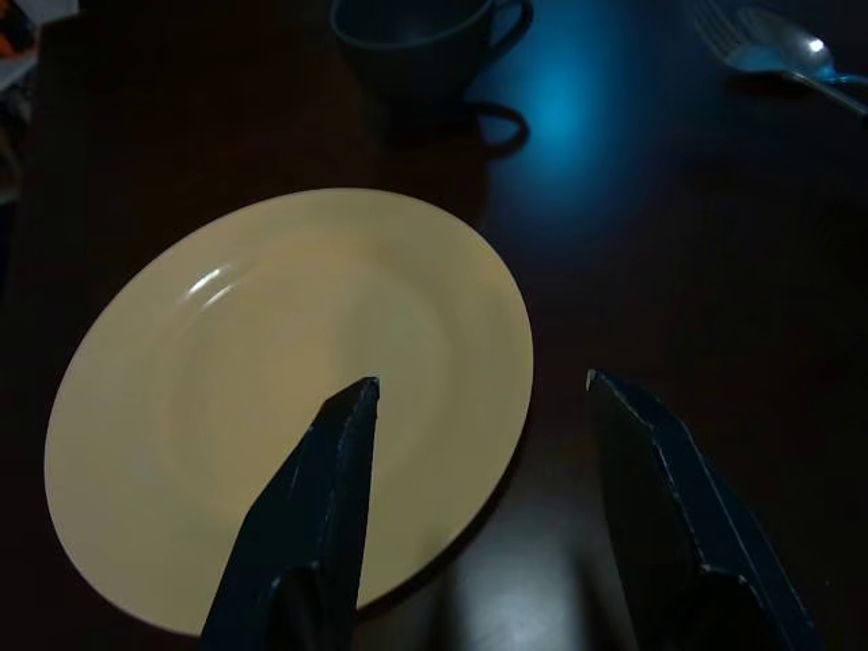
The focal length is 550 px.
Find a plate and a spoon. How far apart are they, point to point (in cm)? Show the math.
Plate: at (308, 292), depth ≈ 27.8 cm
Spoon: at (806, 54), depth ≈ 29.0 cm
Gap across the image ≈ 29.0 cm
Depth gap = 29.0 − 27.8 = 1.2 cm
Straight-line distance = √(gap across the image² + depth gap²) = √(29.0² + 1.2²) = 29.0 cm
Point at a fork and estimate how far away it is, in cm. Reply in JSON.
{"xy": [727, 41], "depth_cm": 32.0}
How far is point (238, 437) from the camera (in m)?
0.242
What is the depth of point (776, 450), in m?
0.198
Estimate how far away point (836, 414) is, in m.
0.202
